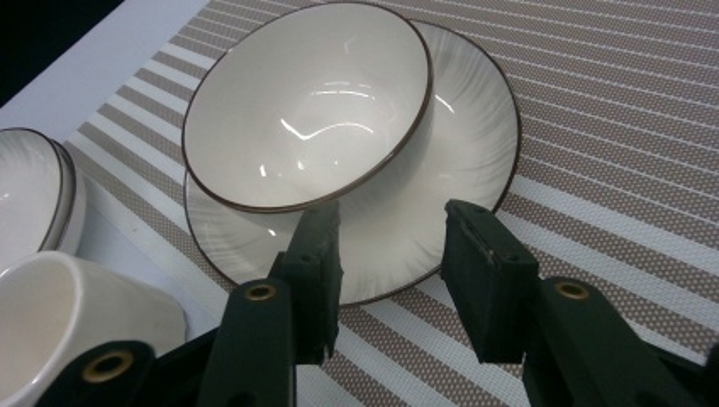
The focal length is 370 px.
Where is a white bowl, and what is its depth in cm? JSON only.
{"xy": [311, 102], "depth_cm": 21.4}
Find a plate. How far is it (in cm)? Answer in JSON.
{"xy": [458, 163], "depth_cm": 19.7}
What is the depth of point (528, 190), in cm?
18.8
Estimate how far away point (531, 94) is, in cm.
21.6
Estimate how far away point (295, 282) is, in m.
0.072
